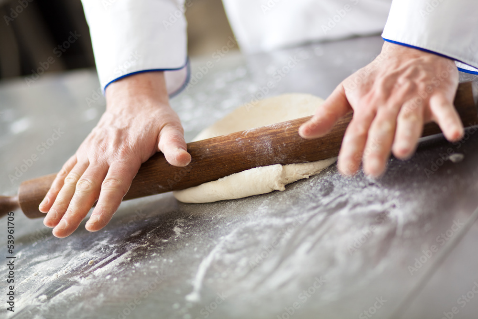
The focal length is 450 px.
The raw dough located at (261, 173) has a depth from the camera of 0.479 m.
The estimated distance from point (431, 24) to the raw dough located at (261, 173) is 0.227 m.
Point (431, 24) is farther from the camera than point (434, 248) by 0.086 m.
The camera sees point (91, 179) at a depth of 0.504 m.
